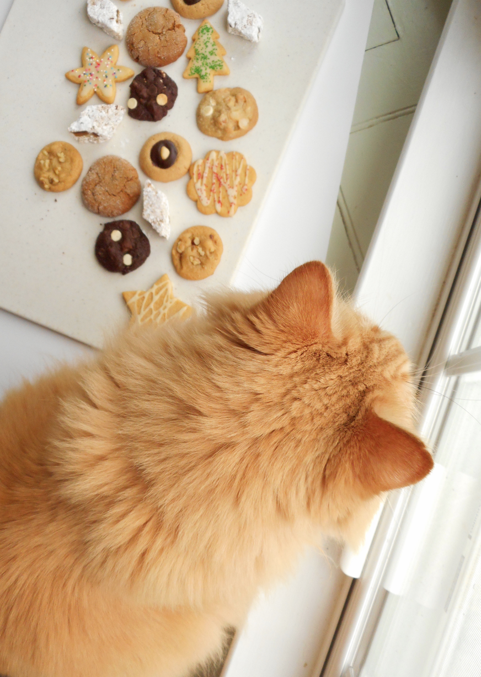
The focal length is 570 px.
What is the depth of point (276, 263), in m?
0.56
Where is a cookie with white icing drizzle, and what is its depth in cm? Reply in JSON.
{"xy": [220, 183], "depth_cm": 52.6}
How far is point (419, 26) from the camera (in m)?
0.58
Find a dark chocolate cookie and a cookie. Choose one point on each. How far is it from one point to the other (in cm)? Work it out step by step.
Dark chocolate cookie: at (151, 95), depth ≈ 52.4 cm
Cookie: at (206, 57), depth ≈ 52.8 cm
Gap across the image ≈ 6.3 cm
Depth gap = 52.8 - 52.4 = 0.4 cm
Total distance = √(gap across the image² + depth gap²) = √(6.3² + 0.4²) = 6.3 cm
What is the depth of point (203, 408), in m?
0.30
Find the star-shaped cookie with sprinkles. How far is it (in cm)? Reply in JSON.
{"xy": [99, 75], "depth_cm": 53.2}
